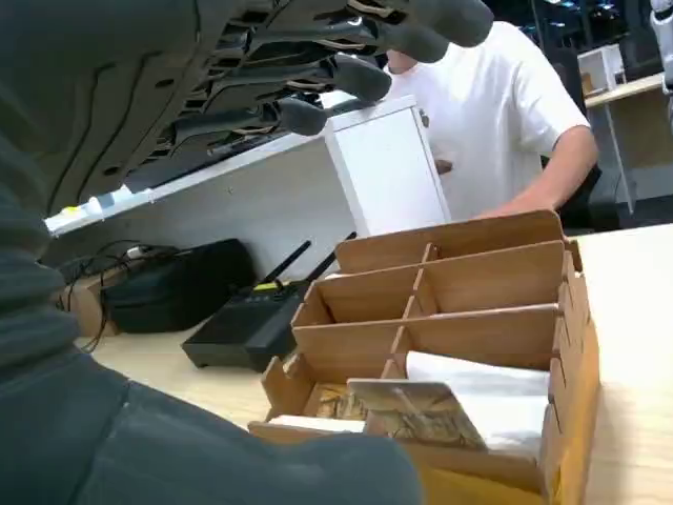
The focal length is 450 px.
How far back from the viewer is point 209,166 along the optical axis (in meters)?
0.629

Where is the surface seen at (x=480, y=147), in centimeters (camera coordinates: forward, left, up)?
(82.1, -26.7, 19.5)

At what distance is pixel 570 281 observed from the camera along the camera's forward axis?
0.251m

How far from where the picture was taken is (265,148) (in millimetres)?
559

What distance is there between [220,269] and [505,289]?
645 millimetres

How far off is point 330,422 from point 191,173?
47.0 cm

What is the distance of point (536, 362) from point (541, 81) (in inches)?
26.06

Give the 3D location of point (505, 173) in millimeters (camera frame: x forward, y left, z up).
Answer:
(817, -315, 149)

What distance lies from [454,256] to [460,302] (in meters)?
0.035

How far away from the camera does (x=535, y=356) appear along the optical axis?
249mm

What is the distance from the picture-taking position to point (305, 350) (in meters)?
0.347

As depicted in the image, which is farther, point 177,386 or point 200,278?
point 200,278

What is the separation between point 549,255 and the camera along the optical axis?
267 mm

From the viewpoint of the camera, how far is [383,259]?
14.20 inches

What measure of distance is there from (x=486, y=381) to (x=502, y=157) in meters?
0.651

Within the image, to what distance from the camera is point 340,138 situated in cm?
49.8

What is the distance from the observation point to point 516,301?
288 mm

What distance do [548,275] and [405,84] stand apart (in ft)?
2.199

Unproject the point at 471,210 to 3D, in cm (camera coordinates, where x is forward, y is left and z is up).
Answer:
(86.8, -26.6, 8.2)
